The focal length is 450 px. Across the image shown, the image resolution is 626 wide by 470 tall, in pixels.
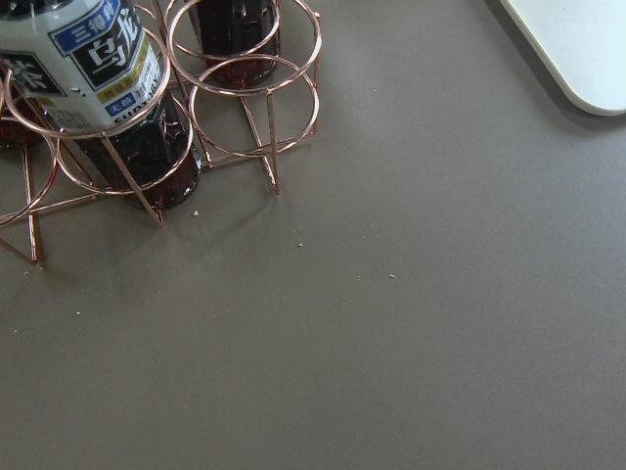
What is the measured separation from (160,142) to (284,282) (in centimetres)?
12.3

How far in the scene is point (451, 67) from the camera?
40.7 centimetres

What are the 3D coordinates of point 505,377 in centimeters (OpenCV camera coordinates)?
(12.6, 9.2, 29.8)

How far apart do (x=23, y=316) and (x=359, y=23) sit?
36.8 centimetres

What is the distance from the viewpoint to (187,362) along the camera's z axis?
29.6 centimetres

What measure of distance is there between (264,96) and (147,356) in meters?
0.228

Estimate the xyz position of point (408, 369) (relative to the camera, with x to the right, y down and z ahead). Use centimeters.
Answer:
(6.2, 8.7, 29.9)

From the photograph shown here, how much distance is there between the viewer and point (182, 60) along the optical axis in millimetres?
396

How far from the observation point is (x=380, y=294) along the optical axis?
31.9cm

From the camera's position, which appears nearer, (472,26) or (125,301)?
(125,301)

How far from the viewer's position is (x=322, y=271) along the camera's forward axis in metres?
0.324

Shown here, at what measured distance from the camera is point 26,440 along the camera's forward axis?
274 millimetres

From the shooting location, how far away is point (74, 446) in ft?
0.898

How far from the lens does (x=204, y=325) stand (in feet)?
1.004

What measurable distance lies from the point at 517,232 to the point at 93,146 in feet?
0.963

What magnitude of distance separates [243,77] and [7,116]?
176 mm

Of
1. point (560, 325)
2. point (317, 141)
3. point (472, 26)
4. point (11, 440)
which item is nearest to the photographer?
point (11, 440)

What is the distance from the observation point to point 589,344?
1.013 ft

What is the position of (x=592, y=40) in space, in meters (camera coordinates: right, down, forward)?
(0.261, -0.184, 0.423)

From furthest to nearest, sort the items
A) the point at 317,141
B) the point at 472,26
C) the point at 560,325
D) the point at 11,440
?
the point at 472,26
the point at 317,141
the point at 560,325
the point at 11,440

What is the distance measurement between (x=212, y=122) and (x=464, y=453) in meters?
0.302

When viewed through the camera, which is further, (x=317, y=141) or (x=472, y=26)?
(x=472, y=26)

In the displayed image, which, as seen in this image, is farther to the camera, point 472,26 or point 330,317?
point 472,26
